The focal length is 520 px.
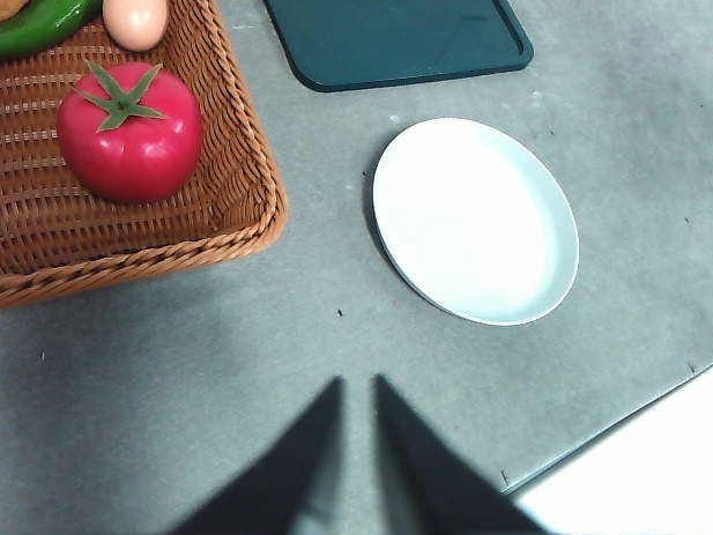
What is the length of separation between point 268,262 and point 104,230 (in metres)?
0.105

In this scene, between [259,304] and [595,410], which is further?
[595,410]

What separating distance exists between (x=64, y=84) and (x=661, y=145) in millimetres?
576

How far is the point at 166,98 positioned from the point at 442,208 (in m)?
0.228

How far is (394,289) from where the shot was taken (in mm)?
394

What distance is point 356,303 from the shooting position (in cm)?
37.9

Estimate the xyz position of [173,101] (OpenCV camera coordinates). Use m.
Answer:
(-0.104, -0.095, 0.301)

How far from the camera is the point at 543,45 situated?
1.882 ft

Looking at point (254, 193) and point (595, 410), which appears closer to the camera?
point (254, 193)

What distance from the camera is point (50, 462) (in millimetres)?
284

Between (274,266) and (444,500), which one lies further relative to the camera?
(274,266)

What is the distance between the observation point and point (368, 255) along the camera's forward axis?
39.8 centimetres

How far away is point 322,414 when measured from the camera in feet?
0.334

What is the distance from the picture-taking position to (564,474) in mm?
382

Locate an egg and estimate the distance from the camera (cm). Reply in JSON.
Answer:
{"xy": [135, 14], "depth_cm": 35.8}

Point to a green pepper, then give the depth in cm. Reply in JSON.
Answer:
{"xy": [39, 20], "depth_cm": 34.4}

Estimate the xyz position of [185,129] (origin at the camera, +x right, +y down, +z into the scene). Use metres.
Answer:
(-0.098, -0.079, 0.303)

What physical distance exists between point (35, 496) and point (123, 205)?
17.4 centimetres

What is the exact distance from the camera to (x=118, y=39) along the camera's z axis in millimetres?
366
